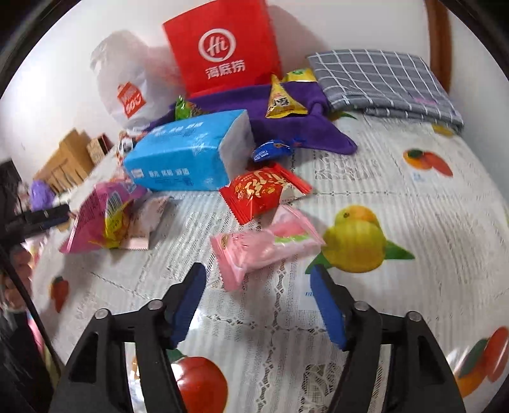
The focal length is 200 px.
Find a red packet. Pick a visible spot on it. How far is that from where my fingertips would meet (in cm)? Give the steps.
Where the fingertips would meet: pixel (260, 270), depth ≈ 12.9 cm
Red packet: pixel (264, 191), depth ≈ 15.9 cm
Forward = object depth − fingertip depth = 15.9 − 12.9 = 3.0 cm
Right of the fingertips ≈ 0.4 cm
Down from the fingertips ≈ -5.7 cm
Total distance = √(forward² + right² + down²) = √(3.0² + 0.4² + (-5.7)²) = 6.5 cm
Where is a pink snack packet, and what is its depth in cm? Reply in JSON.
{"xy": [264, 247], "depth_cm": 12.7}
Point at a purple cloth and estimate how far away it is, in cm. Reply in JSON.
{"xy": [286, 121], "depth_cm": 21.3}
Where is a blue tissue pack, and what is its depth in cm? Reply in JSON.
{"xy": [187, 156], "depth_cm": 17.8}
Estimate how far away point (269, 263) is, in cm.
12.9
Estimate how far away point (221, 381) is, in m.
0.091
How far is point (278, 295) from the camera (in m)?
0.123
